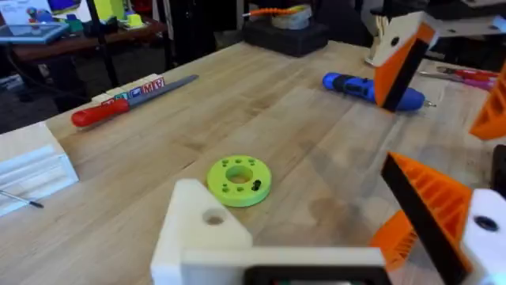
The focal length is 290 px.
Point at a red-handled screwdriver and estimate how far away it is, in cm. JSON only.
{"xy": [88, 115], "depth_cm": 51.0}
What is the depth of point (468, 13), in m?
0.246
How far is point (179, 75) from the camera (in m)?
0.720
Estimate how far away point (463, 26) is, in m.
0.263
